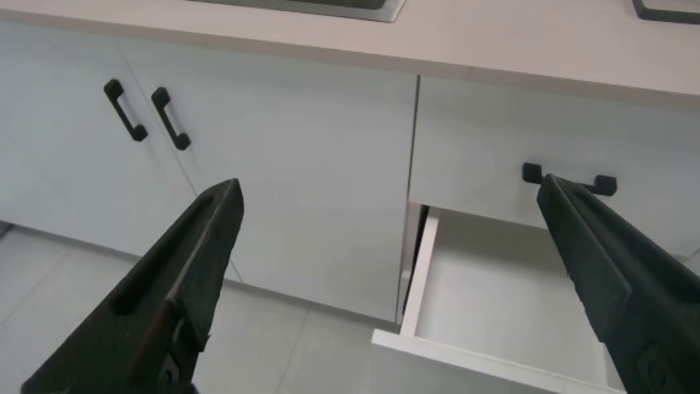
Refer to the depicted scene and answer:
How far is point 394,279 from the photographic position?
689mm

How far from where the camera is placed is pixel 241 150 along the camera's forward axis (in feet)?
1.786

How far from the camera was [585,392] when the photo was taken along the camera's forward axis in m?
0.386

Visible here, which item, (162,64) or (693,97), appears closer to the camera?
(693,97)

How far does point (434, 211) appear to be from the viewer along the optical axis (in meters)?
0.558

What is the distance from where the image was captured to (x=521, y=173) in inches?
17.26

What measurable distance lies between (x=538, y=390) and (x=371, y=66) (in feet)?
1.209

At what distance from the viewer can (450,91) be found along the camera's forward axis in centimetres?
38.6

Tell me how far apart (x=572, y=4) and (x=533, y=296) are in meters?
0.418

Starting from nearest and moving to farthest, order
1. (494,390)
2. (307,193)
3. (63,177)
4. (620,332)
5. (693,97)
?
(620,332)
(693,97)
(494,390)
(307,193)
(63,177)

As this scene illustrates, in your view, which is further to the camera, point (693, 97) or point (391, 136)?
point (391, 136)

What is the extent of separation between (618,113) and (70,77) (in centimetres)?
64.5

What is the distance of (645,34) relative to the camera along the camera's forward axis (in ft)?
1.204

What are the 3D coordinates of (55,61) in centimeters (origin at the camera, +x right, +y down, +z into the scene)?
(-37.8, -17.3, 52.1)

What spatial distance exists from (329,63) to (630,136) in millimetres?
297

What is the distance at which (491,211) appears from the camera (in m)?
0.499

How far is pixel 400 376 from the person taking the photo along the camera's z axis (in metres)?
0.477

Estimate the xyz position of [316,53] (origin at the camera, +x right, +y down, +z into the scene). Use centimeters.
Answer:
(-3.4, -13.9, 39.1)

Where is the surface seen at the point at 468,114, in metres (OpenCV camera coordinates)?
(0.118, -0.083, 0.400)

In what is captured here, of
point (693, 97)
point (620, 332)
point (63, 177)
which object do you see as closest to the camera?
point (620, 332)

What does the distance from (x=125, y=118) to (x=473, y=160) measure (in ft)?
1.510

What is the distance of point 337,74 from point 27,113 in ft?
1.752

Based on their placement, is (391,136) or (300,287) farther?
(300,287)
